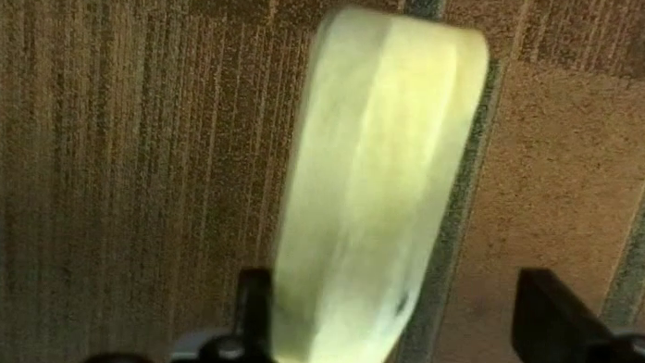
Q: Report the depth value at the point at (144, 65). (in centimetres) Tell me briefly.
A: 96.1 centimeters, roughly.
Q: How much distance lies between the point at (114, 229) and the point at (54, 189), point to point (centimetres)? Tell me briefly.
A: Around 10.7 centimeters.
Q: From this vantage point, how far off is the point at (530, 39) (centimetres)? Tell me briefly.
A: Estimated at 100.1 centimeters.
Q: Tell me the distance from the viewpoint to the point at (507, 84). (in centimetres) Tell me briefly.
A: About 101.8 centimeters.
